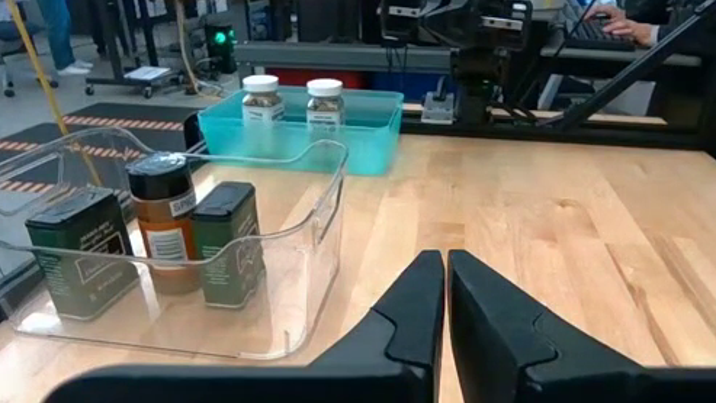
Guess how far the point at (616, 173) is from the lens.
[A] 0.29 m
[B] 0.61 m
[B] 0.61 m
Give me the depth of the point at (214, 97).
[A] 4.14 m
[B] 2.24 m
[A] 4.14 m
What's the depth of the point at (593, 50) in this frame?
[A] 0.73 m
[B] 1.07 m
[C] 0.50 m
[B] 1.07 m
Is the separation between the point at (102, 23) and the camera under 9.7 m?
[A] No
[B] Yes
[B] Yes
